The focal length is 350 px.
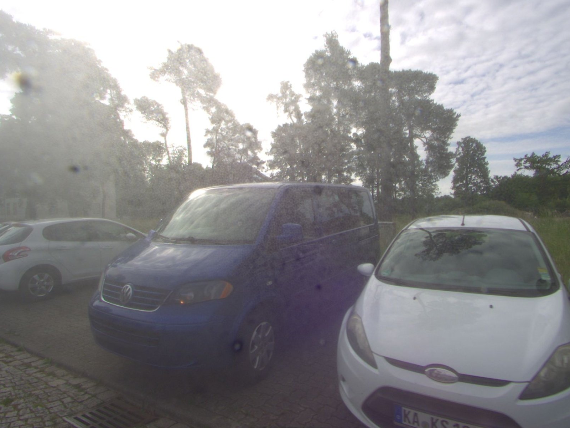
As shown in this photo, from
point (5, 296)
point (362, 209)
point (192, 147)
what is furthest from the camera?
point (192, 147)

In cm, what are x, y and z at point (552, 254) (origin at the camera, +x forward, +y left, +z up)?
(279, -215, -32)

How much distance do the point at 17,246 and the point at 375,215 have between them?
21.4 ft

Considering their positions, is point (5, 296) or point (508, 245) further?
point (5, 296)

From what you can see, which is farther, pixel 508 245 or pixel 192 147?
pixel 192 147

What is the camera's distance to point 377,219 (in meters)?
6.41

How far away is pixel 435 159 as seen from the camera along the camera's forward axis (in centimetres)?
4327

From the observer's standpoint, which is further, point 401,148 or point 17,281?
point 401,148

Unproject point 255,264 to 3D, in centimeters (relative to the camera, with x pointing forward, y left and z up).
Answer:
(324, 27, -45)

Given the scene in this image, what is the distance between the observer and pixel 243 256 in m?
3.17

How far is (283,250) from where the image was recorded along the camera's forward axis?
143 inches

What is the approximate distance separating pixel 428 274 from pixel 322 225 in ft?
4.55

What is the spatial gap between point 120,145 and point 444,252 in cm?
6664

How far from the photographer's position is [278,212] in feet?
12.1

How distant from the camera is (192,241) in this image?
3.54 meters

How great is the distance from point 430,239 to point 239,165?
63261mm

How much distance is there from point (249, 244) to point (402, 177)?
53203mm

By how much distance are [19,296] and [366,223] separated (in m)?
6.82

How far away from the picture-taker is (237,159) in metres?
63.4

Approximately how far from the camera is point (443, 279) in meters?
4.03

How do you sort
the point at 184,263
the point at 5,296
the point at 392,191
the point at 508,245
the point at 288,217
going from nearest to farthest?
the point at 184,263 → the point at 508,245 → the point at 288,217 → the point at 5,296 → the point at 392,191

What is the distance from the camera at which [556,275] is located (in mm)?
2599

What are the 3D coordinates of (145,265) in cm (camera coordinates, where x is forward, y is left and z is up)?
(320, 127, -45)
